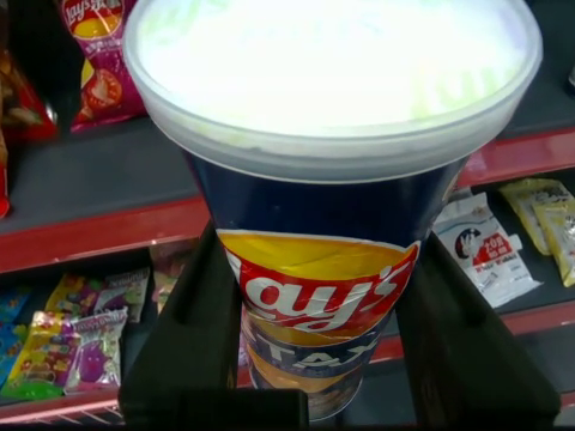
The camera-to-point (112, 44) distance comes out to 46 centimeters.
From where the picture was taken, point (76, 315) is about 79 centimeters away.
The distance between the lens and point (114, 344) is 72 centimeters.
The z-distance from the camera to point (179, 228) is 39 centimeters.
